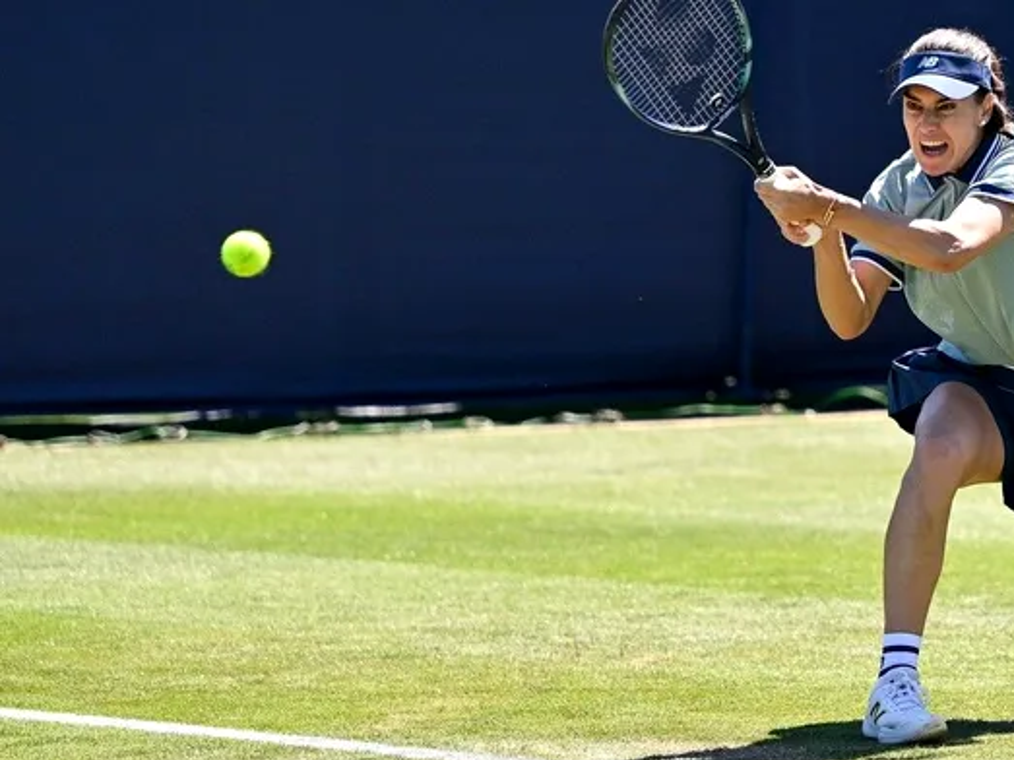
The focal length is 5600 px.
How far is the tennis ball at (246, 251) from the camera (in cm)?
2006.2
